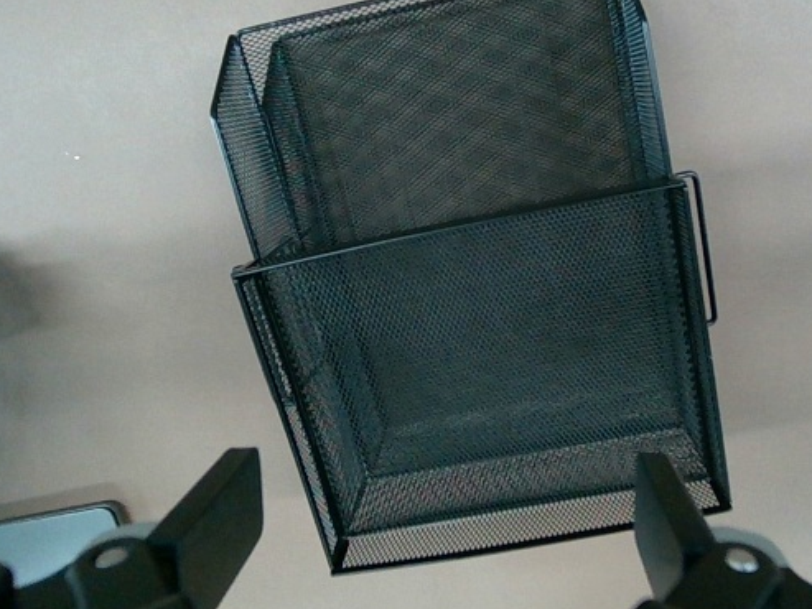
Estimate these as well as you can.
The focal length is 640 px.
Q1. How far is the organizer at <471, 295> from me, looking through this camera?
A1. In this image, the depth of the organizer is roughly 19.6 inches.

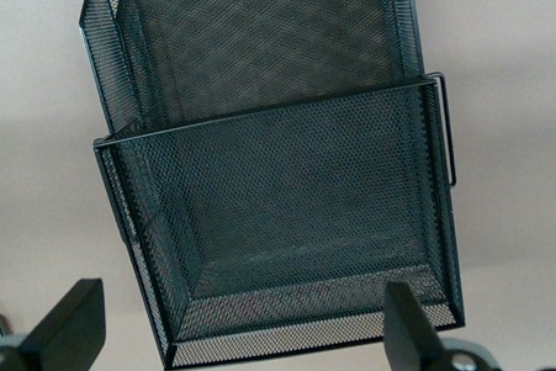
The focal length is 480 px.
Q2. How far is the organizer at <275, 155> from me, looking through this camera?
A2. In this image, the depth of the organizer is roughly 19.5 inches.

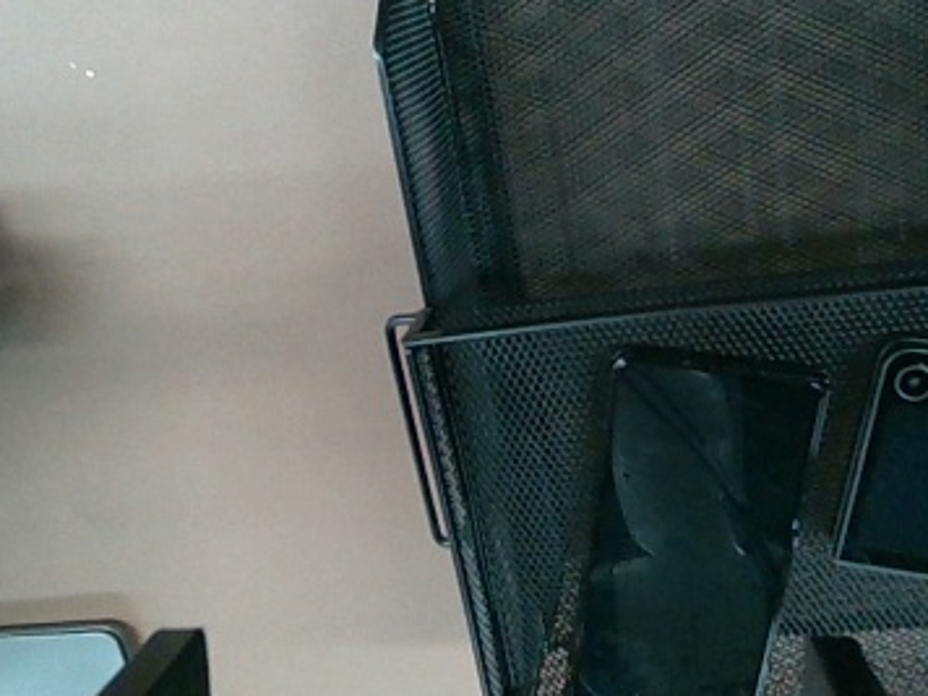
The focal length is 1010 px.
Q3. How far is the organizer at <812, 95> from me, looking through this camera?
A3. In this image, the depth of the organizer at <812, 95> is roughly 16.8 inches.

